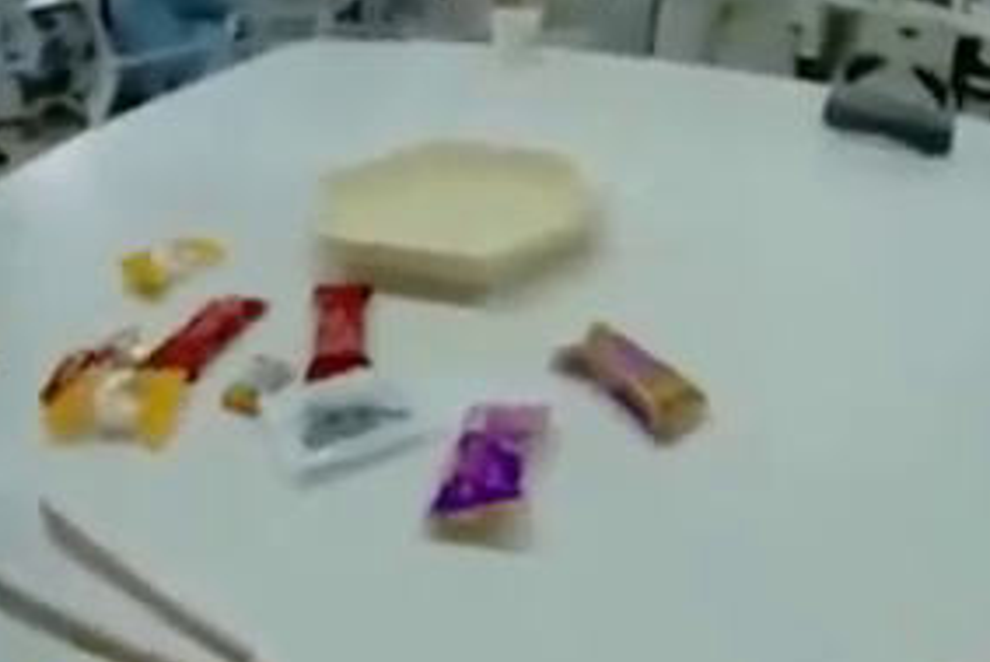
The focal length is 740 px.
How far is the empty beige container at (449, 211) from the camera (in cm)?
52.8
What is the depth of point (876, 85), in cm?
81.6
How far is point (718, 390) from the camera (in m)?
0.390
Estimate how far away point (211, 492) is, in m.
0.309
